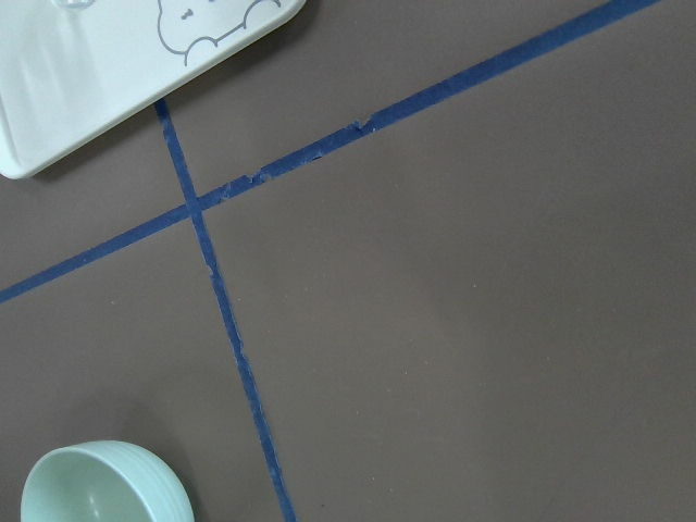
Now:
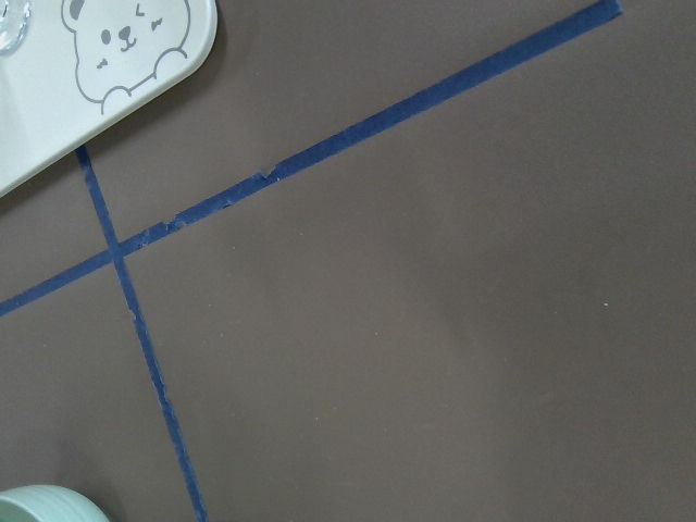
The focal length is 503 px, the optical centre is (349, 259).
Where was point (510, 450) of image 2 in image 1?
[615, 404]
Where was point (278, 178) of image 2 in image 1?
[374, 129]
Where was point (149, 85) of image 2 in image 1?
[238, 35]
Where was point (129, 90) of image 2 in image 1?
[216, 41]
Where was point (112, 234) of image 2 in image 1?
[190, 188]
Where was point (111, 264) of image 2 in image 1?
[188, 219]
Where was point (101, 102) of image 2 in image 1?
[185, 54]
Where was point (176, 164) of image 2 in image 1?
[263, 116]
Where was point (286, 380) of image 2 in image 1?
[374, 334]
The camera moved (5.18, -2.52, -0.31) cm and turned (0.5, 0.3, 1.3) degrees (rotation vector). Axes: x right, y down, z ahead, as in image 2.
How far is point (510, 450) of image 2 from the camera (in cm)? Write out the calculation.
Same point in image 1: (615, 404)
Lens distortion: small
With the camera's turn undone = (615, 404) rotated by (-0.5, -0.3, -1.3) degrees = (616, 402)
Disparity in x = 616 - 510 = 106 px
Pixels from centre = 616 - 349 = 267 px
Depth = (focal length * move right - pixels from centre * move ahead) / disparity = (503 * 5.18 - 267 * (-0.31)) / 106 = (2605.54 - (-82.77)) / 106 = 2688.31 / 106 = 25.4 cm
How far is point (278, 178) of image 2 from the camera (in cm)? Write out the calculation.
Same point in image 1: (374, 129)
Lens distortion: small
With the camera's turn undone = (374, 129) rotated by (-0.5, -0.3, -1.3) degrees = (368, 133)
Disparity in x = 368 - 278 = 90 px
Pixels from centre = 368 - 349 = 19 px
Depth = (focal length * move right - pixels from centre * move ahead) / disparity = (503 * 5.18 - 19 * (-0.31)) / 90 = (2605.54 - (-5.89)) / 90 = 2611.43 / 90 = 29.0 cm
